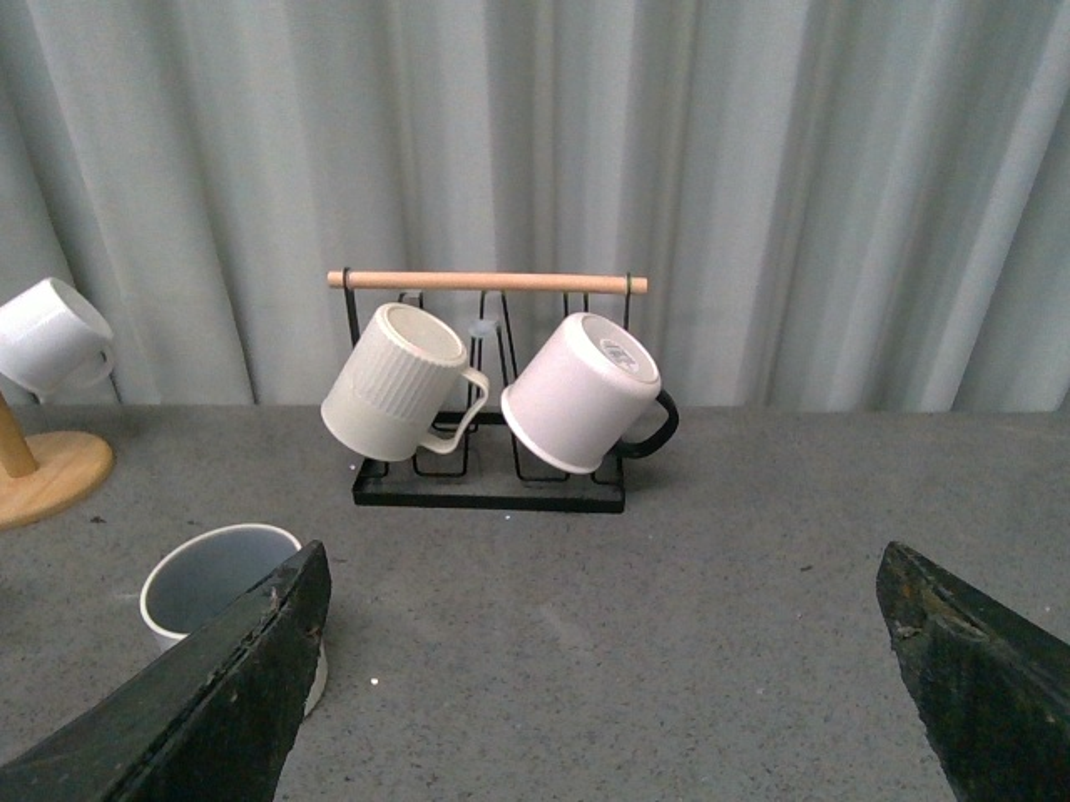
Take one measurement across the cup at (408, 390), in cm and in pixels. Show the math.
Actual size: about 11.8 cm
Edge pixels: (368, 457), (449, 326)
Size in pixels = sqrt((449 - 368)^2 + (457 - 326)^2) = 154 px
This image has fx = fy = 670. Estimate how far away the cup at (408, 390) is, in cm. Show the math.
Distance = focal length * actual size / size in pixels = 670 * 11.8 / 154 = 51.3 cm
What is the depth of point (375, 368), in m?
0.47
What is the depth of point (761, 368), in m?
0.71
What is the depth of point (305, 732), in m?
0.38
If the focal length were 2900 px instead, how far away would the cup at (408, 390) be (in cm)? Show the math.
Distance = focal length * actual size / size in pixels = 2900 * 11.8 / 154 = 222.2 cm
